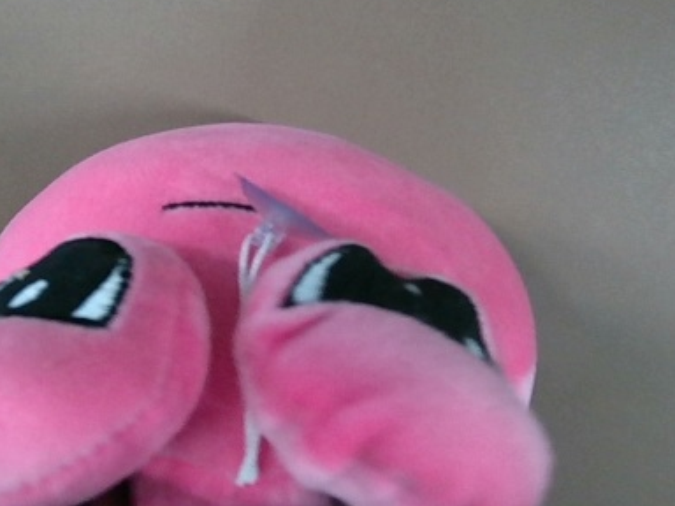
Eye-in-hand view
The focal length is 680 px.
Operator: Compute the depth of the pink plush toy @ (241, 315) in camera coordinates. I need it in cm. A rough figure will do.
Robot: 14 cm
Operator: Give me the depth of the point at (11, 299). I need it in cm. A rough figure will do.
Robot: 12 cm
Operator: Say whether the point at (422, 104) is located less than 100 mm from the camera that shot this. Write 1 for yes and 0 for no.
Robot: 0
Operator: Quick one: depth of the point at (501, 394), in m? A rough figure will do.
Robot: 0.12 m
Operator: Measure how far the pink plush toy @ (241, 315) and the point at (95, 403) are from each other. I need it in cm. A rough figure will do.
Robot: 4 cm
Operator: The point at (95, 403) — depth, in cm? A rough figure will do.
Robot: 11 cm
